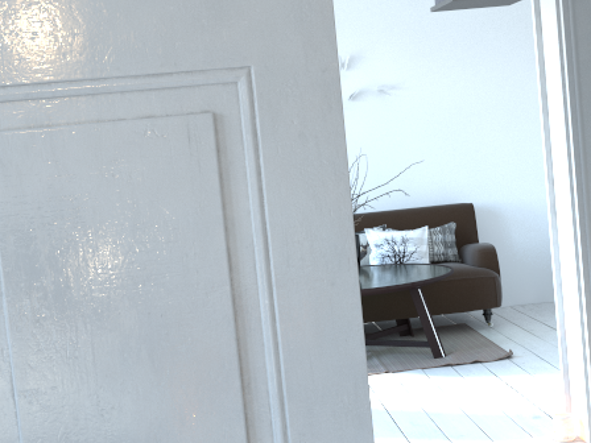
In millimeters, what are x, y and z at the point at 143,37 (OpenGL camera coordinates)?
(-202, 244, -1558)

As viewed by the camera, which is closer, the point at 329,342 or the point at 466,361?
the point at 329,342

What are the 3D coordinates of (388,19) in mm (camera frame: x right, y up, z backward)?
(690, 1501, -8712)

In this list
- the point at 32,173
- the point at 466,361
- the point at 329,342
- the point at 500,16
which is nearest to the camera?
the point at 32,173

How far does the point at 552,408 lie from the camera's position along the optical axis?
563 cm

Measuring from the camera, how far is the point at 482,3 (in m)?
3.17

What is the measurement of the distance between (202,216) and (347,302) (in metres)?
0.24

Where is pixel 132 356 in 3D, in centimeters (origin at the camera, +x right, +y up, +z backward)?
(-22, -18, -157)

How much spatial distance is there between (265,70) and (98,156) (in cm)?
26

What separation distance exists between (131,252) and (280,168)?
0.77ft

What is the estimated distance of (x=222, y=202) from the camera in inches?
62.7

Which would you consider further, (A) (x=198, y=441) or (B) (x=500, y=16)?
(B) (x=500, y=16)

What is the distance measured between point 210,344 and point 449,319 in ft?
23.4

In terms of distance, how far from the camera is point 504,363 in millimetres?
6803

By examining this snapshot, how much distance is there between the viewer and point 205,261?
1589mm

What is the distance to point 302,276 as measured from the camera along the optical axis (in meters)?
1.62

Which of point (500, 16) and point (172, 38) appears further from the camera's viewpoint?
point (500, 16)

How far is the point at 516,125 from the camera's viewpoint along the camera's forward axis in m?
8.84

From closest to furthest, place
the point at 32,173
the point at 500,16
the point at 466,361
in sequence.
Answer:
the point at 32,173 < the point at 466,361 < the point at 500,16

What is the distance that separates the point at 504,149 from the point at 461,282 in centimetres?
143

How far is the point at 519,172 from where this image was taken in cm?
886

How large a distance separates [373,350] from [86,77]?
621 centimetres

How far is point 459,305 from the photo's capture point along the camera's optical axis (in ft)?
25.8
